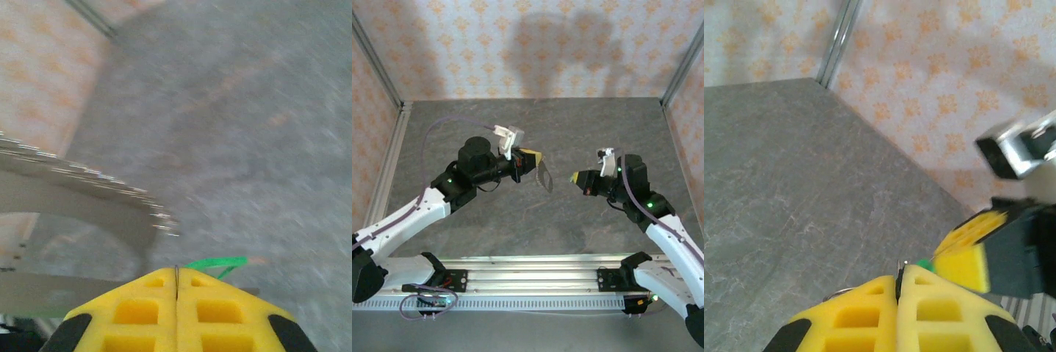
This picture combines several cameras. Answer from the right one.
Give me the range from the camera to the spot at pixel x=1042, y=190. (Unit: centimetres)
About 21.8 centimetres.
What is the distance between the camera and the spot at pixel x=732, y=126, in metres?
About 0.544 metres.
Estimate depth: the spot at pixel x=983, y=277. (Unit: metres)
About 0.190 metres.
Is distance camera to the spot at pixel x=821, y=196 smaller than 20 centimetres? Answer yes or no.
No.
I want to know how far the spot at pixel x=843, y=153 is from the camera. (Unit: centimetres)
About 63.3 centimetres.
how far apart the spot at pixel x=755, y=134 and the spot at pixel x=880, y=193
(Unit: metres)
About 0.267 metres.
